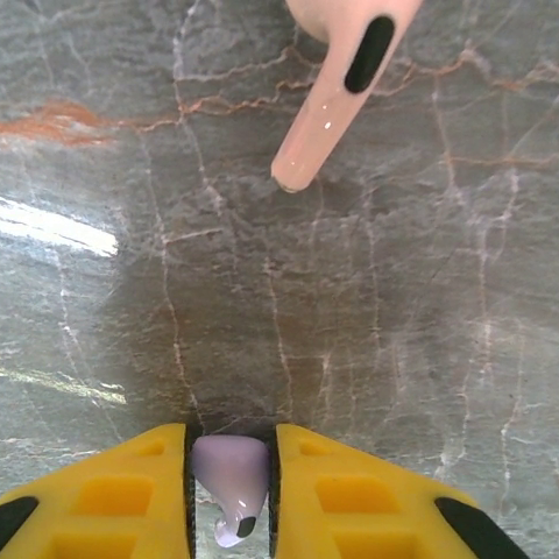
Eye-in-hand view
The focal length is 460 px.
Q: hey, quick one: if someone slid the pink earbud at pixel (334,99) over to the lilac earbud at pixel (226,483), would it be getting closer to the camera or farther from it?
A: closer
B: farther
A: B
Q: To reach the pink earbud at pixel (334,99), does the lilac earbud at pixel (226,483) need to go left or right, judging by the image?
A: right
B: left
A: A
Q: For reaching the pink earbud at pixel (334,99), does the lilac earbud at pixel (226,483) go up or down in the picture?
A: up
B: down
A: A
